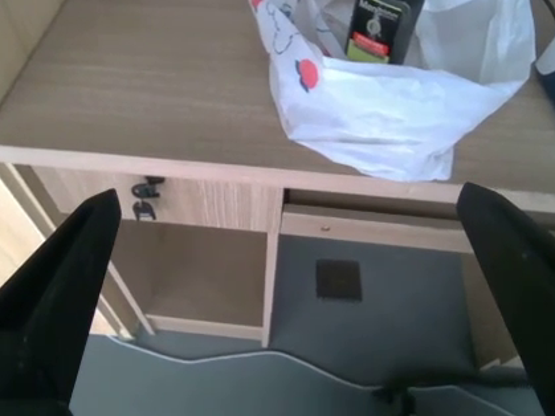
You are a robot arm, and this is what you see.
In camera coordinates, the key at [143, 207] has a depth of 48.8 cm.
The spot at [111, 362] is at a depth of 99.1 cm.
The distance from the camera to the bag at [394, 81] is 37.4 cm.
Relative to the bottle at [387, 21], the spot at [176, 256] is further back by 57.2 cm.
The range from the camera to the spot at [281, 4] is 51.3 cm.
